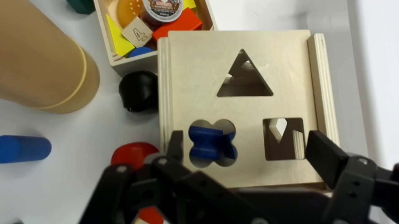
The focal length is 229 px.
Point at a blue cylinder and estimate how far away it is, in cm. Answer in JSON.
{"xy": [24, 149], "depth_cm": 24.7}
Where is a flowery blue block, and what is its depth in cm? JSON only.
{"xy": [205, 142], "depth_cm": 18.1}
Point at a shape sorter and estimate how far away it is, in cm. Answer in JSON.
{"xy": [196, 78], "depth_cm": 18.2}
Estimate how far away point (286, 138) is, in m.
0.19
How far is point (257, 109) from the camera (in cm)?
18.3
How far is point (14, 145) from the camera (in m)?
0.24
